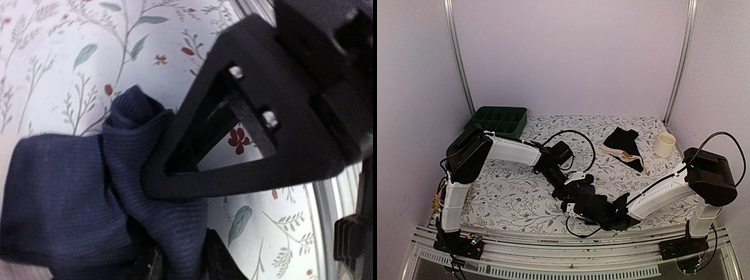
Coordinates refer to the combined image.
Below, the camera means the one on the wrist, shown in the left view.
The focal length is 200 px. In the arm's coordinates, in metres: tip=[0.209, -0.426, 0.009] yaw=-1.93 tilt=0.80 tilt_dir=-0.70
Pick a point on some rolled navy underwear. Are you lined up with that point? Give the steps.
Rolled navy underwear: at (70, 193)
Going straight down, the gripper lands at: (185, 237)
Gap right in the picture: about -0.058 m
Gap up in the picture: about 0.021 m
Picture right, in the arm's axes = (cos(yaw), sin(yaw)) = (cos(-1.93), sin(-1.93)) = (-0.352, -0.936)
Picture up, in the arm's axes = (-sin(yaw), cos(yaw)) = (0.936, -0.352)
Move = gap right * picture right + gap up * picture up = -0.058 * (-0.352, -0.936) + 0.021 * (0.936, -0.352) = (0.040, 0.047) m
Target = tip + move = (0.209, -0.426) + (0.040, 0.047) = (0.249, -0.379) m
Distance to move = sqrt(0.040^2 + 0.047^2) = 0.062 m
Lined up (within 0.02 m)? 0.062 >= 0.02, so no
